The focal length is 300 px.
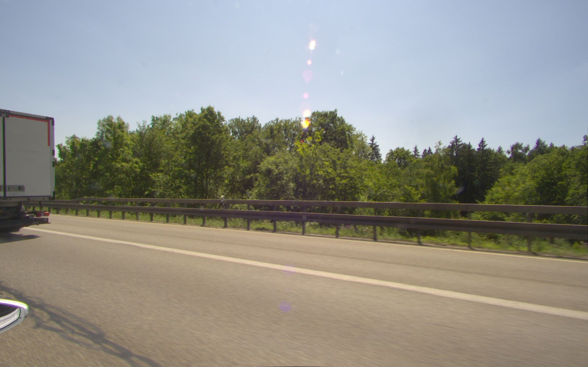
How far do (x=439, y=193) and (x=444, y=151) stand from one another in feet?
15.1

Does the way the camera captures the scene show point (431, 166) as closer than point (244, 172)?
No

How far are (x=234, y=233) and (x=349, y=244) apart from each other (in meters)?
4.44

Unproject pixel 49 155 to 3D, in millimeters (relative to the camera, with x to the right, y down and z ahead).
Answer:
(-7678, -1010, 9416)

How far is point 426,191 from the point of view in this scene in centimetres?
3652

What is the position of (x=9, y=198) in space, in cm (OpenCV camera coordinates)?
(-863, 29, 911)

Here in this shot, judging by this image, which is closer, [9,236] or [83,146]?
[9,236]

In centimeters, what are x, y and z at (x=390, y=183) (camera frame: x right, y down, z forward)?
(1085, -64, 3380)

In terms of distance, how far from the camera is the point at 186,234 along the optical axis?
10.7 m

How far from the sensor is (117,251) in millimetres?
7633

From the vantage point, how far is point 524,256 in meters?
7.40

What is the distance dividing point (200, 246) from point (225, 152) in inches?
605

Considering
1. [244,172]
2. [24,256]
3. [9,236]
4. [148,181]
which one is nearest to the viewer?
[24,256]

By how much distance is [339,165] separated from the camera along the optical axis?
22.1m

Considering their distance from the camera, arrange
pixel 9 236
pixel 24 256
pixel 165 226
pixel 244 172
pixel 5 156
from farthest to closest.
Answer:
pixel 244 172 → pixel 165 226 → pixel 9 236 → pixel 5 156 → pixel 24 256

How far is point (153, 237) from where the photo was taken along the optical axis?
9811 mm

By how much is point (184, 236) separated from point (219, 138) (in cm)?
1572

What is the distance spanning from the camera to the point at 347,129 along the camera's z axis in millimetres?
44189

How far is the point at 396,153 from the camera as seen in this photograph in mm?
54305

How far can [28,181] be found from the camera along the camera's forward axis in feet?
31.1

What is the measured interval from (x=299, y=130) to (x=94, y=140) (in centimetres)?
2864

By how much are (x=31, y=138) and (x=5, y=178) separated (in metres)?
1.38

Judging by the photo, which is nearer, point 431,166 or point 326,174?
point 326,174
